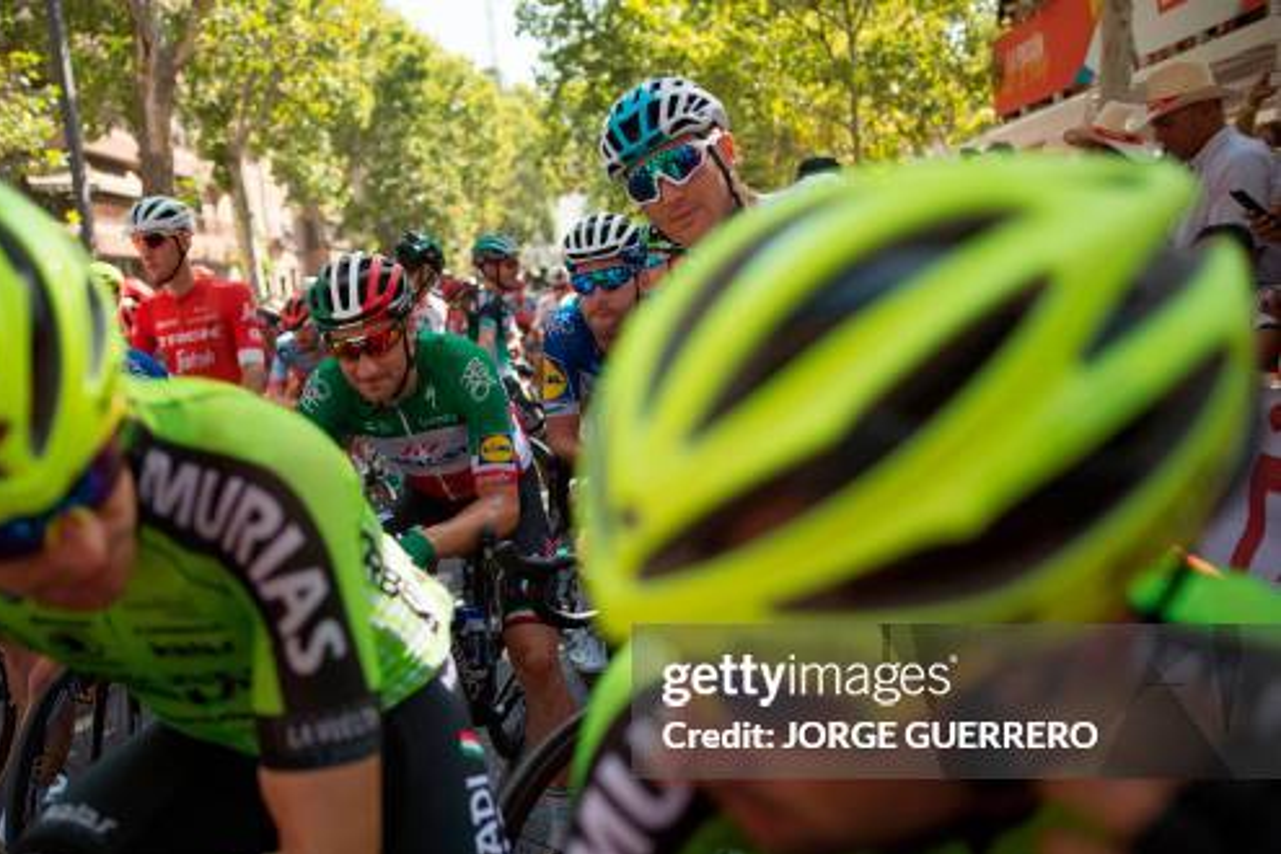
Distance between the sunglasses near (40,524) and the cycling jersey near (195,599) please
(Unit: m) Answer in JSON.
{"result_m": 0.191}
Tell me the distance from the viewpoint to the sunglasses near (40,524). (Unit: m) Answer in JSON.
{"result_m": 0.968}
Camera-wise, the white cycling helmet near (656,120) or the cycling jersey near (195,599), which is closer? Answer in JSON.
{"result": "cycling jersey"}
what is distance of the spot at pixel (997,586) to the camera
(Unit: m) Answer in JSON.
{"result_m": 0.740}
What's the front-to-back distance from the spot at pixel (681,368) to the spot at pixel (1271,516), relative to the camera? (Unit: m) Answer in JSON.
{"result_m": 1.287}
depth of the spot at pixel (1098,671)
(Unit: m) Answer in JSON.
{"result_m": 0.839}
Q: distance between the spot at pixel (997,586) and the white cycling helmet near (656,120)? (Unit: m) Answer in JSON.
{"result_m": 1.571}
